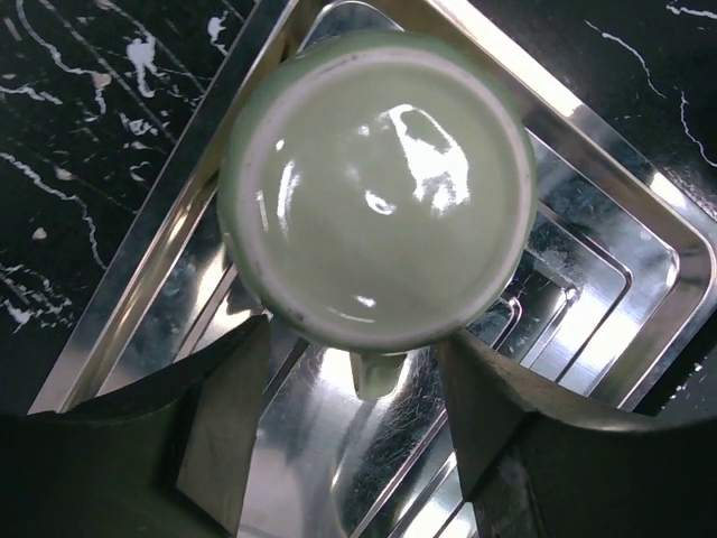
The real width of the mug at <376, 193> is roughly 7.6 cm.
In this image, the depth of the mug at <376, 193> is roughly 9.9 cm.
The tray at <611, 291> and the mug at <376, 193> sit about 17.7 cm from each other.
